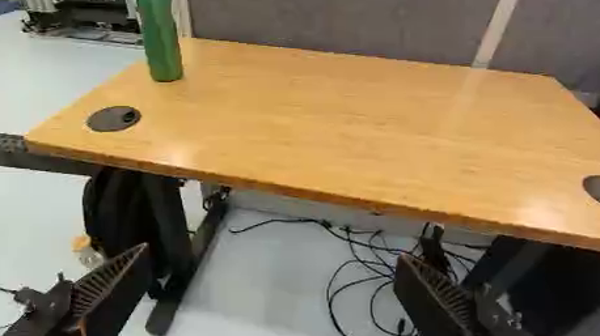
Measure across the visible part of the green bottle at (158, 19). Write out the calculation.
Actual size: about 6.3 cm
Edge pixels: (142, 23), (172, 17)
Size in the image = sqrt((172 - 142)^2 + (23 - 17)^2) = 31 px
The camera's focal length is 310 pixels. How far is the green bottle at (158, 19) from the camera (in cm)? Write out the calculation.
Depth = focal length * actual size / size in the image = 310 * 6.3 / 31 = 63.0 cm
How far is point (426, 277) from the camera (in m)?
0.151
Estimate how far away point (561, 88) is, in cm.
78.4
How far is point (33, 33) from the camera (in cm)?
320.9
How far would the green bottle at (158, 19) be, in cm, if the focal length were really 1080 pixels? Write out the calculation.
Depth = focal length * actual size / size in the image = 1080 * 6.3 / 31 = 219.5 cm
